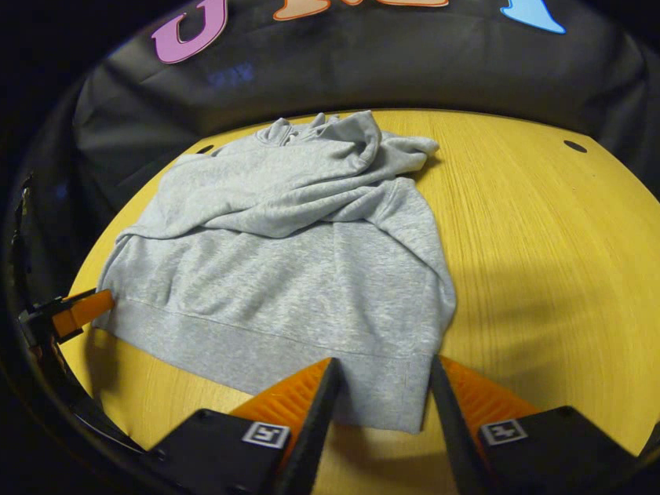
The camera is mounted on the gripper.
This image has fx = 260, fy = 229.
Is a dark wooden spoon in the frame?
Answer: Nope
Where in the image do you see the sweatshirt, and how far from the camera (in m)?
Answer: <290, 278>, 0.197 metres
